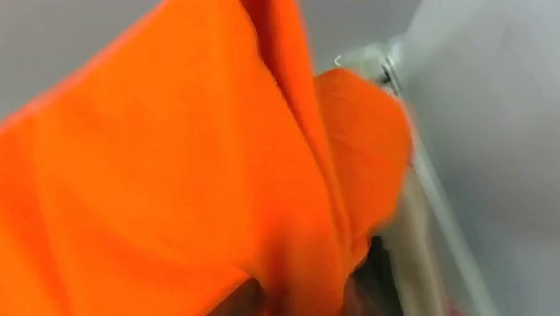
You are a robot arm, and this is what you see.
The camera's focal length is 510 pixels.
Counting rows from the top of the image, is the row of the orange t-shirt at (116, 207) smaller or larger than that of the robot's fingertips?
smaller
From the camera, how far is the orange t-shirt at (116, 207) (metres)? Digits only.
0.158
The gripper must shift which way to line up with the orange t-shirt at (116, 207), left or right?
left
